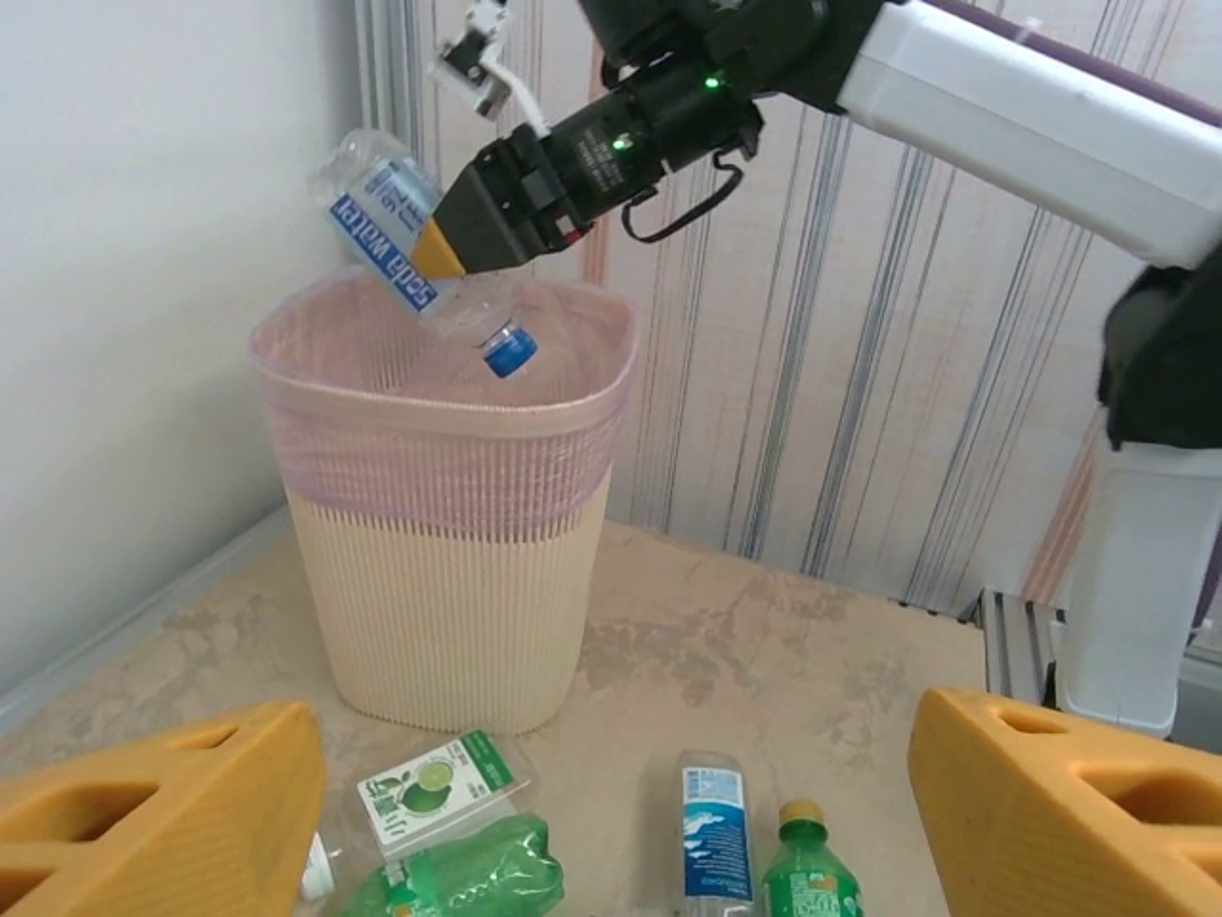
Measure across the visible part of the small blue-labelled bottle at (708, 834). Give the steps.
Actual size: about 4.3 cm
Edge pixels: (681, 835), (748, 834)
Size in pixels = sqrt((748 - 681)^2 + (835 - 834)^2) = 67 px
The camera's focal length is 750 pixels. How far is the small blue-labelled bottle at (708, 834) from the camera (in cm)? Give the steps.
Depth = focal length * actual size / size in pixels = 750 * 4.3 / 67 = 48.1 cm
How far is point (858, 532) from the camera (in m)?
0.822
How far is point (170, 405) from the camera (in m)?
0.734
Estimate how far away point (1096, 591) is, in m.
0.413
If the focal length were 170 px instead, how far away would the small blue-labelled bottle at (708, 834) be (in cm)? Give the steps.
Depth = focal length * actual size / size in pixels = 170 * 4.3 / 67 = 10.9 cm
